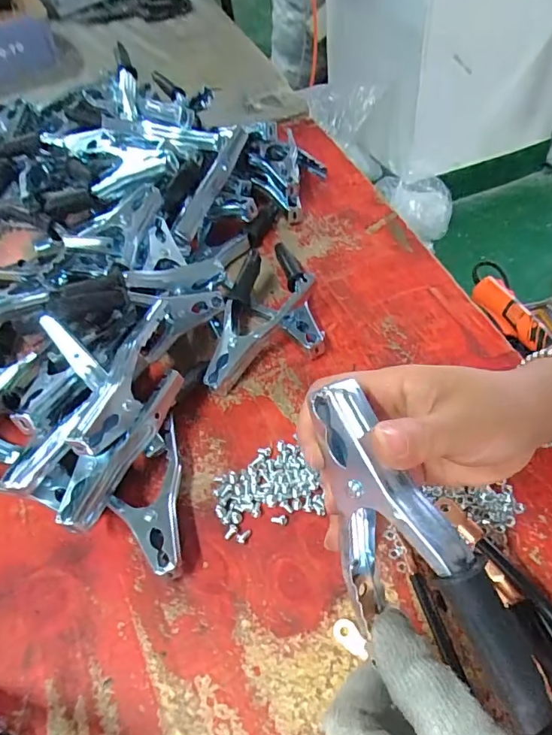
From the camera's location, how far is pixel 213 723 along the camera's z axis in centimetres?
27.5

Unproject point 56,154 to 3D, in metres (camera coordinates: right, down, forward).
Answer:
(-0.247, -0.238, 0.582)

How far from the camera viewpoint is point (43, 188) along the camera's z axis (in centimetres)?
60.1

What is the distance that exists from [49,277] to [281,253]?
0.228 m

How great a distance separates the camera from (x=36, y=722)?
288 millimetres

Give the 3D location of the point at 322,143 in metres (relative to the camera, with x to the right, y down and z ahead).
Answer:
(0.066, -0.309, 0.696)

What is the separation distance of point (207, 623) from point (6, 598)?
15.0 cm

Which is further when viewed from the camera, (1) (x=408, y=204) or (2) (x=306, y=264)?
(1) (x=408, y=204)

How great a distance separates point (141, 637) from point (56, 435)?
0.536 feet

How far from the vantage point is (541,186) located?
1.994m

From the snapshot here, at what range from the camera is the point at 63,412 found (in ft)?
1.259

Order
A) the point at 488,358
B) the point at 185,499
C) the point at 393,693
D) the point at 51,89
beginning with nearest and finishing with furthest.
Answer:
the point at 393,693, the point at 185,499, the point at 488,358, the point at 51,89

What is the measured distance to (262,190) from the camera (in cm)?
60.8

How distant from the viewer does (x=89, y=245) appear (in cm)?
47.4

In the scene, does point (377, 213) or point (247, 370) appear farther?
point (377, 213)

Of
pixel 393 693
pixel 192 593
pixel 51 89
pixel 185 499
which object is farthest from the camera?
pixel 51 89

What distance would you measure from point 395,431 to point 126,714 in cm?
26.0

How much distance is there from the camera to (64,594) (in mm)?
337

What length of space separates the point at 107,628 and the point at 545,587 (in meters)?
0.301

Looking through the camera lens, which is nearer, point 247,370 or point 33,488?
point 33,488

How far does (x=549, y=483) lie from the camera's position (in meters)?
0.345

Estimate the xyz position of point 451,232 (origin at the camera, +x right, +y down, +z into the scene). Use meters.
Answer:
(0.681, -0.514, 1.867)

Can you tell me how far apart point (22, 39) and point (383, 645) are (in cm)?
115.1
